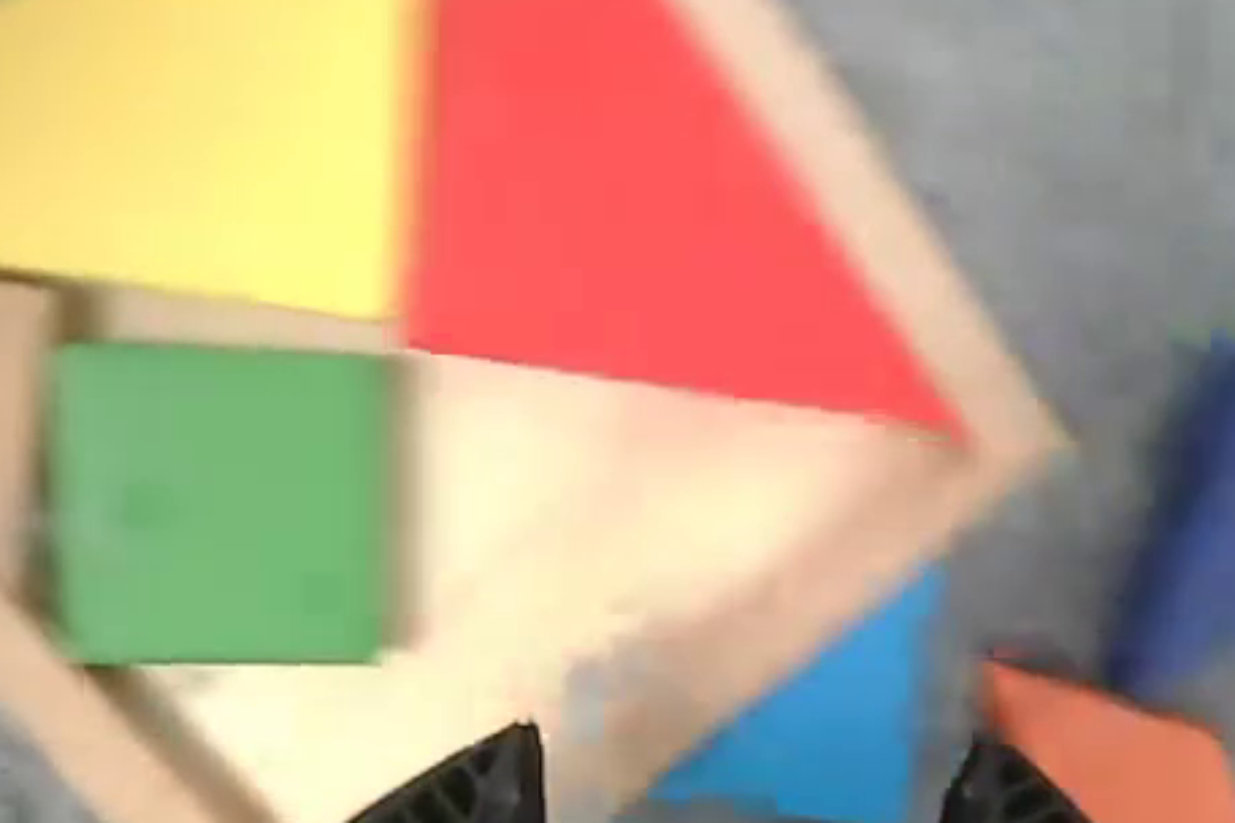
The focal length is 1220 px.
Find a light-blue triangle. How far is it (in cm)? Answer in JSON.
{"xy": [819, 721], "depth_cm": 15.6}
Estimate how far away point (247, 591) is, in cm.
14.3
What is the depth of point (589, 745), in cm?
15.4
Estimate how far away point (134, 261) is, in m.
0.14
